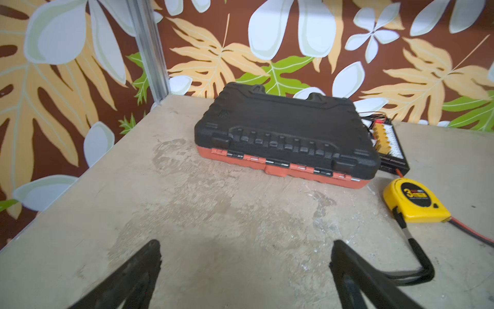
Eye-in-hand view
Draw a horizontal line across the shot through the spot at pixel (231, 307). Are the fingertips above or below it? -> Above.
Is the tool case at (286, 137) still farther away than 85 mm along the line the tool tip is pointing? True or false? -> True.
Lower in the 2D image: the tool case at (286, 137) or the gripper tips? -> The gripper tips.
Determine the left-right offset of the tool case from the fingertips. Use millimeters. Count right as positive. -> +60
